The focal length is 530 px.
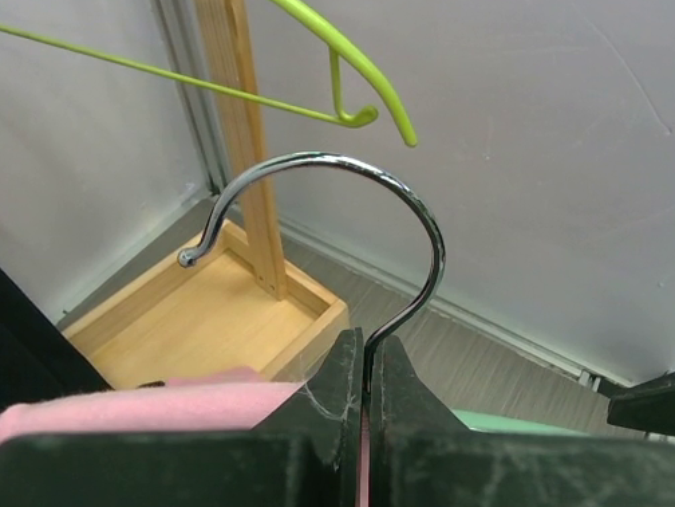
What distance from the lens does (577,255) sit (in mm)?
585

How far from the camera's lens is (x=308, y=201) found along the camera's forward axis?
0.82m

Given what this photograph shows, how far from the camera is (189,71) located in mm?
747

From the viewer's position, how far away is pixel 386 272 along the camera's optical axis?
767 mm

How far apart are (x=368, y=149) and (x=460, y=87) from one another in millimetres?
163

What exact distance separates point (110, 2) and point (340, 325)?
18.36 inches

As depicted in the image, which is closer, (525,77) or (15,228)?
(525,77)

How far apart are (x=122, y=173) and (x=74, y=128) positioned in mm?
100

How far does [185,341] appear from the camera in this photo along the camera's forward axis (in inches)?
26.70

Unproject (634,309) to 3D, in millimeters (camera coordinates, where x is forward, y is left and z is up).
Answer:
(586, -346, -64)

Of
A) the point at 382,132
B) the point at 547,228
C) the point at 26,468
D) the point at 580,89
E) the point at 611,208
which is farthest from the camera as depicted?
the point at 382,132

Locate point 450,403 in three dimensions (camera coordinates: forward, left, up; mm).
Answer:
(608, -135, -178)

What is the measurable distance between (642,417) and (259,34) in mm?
610

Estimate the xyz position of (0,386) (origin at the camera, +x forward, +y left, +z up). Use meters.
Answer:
(0.391, 0.245, -0.097)

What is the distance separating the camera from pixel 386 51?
56.2cm

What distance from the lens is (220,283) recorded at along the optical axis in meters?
0.74

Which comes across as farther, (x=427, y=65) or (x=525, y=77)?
(x=427, y=65)

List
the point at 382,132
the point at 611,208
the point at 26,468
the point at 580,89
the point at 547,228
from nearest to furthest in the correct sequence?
1. the point at 26,468
2. the point at 580,89
3. the point at 611,208
4. the point at 547,228
5. the point at 382,132

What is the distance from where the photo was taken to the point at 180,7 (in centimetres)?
68.5

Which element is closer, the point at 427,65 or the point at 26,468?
the point at 26,468

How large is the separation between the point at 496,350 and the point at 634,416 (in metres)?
0.50

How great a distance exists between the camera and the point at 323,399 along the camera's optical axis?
92 mm

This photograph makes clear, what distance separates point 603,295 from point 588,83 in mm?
264
